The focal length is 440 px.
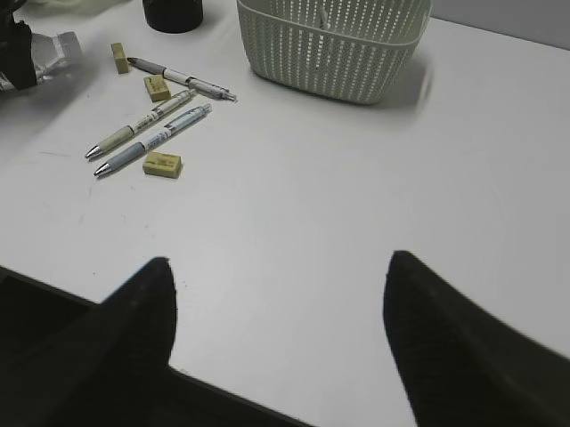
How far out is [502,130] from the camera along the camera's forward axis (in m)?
0.502

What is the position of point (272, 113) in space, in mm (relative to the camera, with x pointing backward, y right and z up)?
(-497, -16, 94)

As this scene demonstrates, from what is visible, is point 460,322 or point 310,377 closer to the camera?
point 460,322

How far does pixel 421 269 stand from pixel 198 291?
279 millimetres

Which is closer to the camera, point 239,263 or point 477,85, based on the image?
point 239,263

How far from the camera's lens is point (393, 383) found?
0.322 m

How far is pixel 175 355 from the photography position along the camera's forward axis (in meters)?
0.326

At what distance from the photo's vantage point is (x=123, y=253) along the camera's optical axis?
0.376 metres

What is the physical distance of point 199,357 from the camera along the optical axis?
1.072 ft

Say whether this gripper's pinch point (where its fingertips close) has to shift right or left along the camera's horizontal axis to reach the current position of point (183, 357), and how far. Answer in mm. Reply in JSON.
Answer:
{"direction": "left", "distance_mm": 76}

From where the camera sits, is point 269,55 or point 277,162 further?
point 269,55

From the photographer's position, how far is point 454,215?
0.421 meters

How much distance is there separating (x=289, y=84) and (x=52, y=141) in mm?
263

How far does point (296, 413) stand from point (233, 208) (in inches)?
7.21

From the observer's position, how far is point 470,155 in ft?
1.556

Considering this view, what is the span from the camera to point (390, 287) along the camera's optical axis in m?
0.116

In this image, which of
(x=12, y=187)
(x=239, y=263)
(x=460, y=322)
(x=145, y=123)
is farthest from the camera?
(x=145, y=123)

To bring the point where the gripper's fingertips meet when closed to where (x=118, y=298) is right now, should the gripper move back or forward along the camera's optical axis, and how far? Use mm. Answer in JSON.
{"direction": "back", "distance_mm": 28}

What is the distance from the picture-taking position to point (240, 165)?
44.5cm

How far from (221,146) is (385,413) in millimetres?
290

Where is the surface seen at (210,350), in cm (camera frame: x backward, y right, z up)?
(-33.0, -5.7, -11.6)

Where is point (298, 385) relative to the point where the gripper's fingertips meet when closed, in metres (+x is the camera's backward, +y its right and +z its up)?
(-0.197, 0.010, -0.112)

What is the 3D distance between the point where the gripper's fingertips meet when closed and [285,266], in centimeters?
25.8

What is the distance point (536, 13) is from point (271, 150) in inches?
17.19

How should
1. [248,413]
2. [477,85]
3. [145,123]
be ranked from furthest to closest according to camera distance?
1. [477,85]
2. [145,123]
3. [248,413]

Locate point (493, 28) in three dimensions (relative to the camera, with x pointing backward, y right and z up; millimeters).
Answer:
(-636, 299, 242)

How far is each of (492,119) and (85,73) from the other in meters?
0.479
